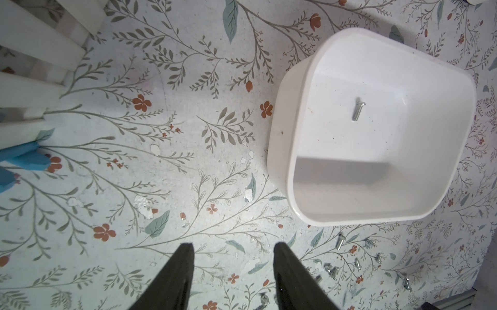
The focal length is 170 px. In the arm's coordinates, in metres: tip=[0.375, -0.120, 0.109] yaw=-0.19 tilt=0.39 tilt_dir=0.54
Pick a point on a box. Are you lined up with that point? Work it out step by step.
Box: pixel (336, 187)
Going straight down, the gripper lands at: (210, 181)
Error right in the image ~ 0.173 m
Error up in the image ~ -0.026 m
Image right, in the arm's axes = (cos(yaw), sin(yaw)) = (cos(-0.19), sin(-0.19)) = (0.982, -0.189)
Image up, in the arm's axes = (-sin(yaw), cos(yaw)) = (0.189, 0.982)
Move = error right * image right + error up * image up = 0.173 * (0.982, -0.189) + (-0.026) * (0.189, 0.982) = (0.165, -0.058) m
New position = tip + move = (0.375, -0.120) + (0.165, -0.058) = (0.540, -0.178) m
Distance to move = sqrt(0.165**2 + (-0.058)**2) = 0.175 m
Lined up (within 0.02 m)? 0.175 >= 0.02, so no
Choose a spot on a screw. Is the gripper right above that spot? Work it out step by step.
Screw: pixel (357, 111)
Going straight down, the gripper lands at: (210, 181)
Error right in the image ~ 0.188 m
Error up in the image ~ 0.072 m
Image right, in the arm's axes = (cos(yaw), sin(yaw)) = (cos(-0.19), sin(-0.19)) = (0.982, -0.189)
Image up, in the arm's axes = (-sin(yaw), cos(yaw)) = (0.189, 0.982)
Move = error right * image right + error up * image up = 0.188 * (0.982, -0.189) + 0.072 * (0.189, 0.982) = (0.198, 0.035) m
New position = tip + move = (0.375, -0.120) + (0.198, 0.035) = (0.573, -0.085) m
Distance to move = sqrt(0.198**2 + 0.035**2) = 0.201 m
Lined up (within 0.02 m)? 0.201 >= 0.02, so no
